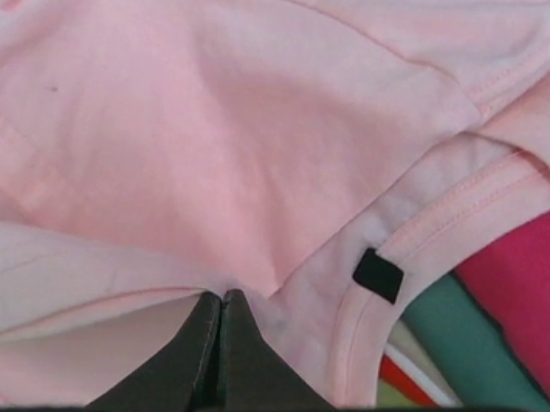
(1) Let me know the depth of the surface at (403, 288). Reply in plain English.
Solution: The range from the camera to the surface at (403, 288) is 9.1 in.
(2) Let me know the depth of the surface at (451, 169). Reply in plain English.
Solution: The range from the camera to the surface at (451, 169) is 8.5 in.
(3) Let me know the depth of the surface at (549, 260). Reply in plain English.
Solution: The range from the camera to the surface at (549, 260) is 8.4 in.
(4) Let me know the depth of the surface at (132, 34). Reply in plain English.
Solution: The range from the camera to the surface at (132, 34) is 10.3 in.
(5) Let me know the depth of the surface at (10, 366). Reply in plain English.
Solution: The range from the camera to the surface at (10, 366) is 9.6 in.
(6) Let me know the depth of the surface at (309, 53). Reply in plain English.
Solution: The range from the camera to the surface at (309, 53) is 9.2 in.
